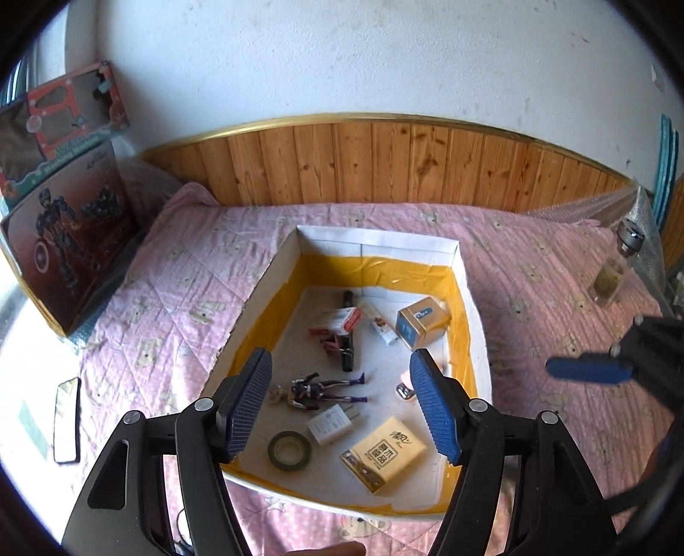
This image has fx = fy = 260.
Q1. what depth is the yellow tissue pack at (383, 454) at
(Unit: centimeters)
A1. 21.7 cm

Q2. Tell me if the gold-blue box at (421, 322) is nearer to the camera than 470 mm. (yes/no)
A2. Yes

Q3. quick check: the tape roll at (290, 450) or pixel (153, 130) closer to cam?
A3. The tape roll at (290, 450)

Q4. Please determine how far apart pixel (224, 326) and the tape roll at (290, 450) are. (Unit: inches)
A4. 8.7 in

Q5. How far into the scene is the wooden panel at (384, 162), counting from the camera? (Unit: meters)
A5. 0.581 m

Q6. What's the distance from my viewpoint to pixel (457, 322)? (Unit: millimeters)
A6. 294 mm

